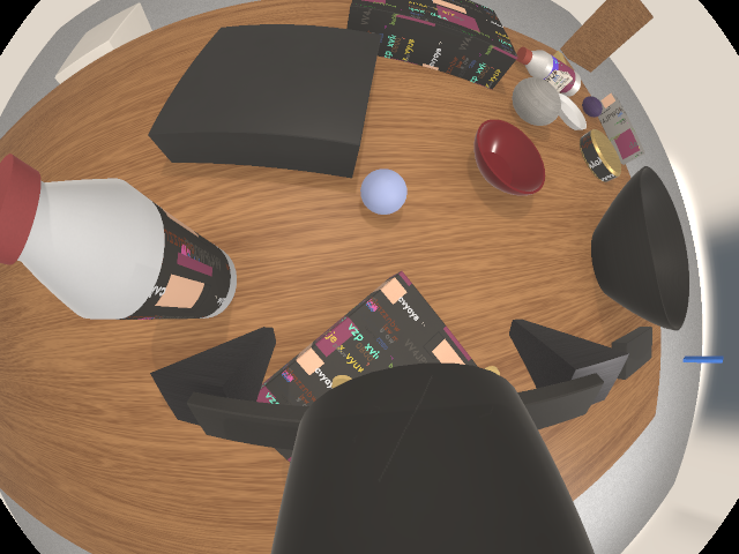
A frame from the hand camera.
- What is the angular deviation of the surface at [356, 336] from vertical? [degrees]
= 90
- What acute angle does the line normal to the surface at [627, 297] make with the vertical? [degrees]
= 64
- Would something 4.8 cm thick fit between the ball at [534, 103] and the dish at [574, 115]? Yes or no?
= Yes
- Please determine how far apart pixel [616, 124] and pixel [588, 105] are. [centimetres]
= 8.2
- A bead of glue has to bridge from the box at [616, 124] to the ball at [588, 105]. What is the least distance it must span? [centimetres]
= 3.6
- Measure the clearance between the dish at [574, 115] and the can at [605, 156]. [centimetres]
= 0.8
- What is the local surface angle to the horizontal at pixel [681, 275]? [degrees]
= 76
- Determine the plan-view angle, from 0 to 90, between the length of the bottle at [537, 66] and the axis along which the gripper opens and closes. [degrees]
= 5
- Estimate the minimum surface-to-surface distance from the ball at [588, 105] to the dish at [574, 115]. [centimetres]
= 3.9
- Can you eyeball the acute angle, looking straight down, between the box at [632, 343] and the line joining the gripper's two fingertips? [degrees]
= 4
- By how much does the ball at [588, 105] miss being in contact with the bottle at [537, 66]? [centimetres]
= 4.3
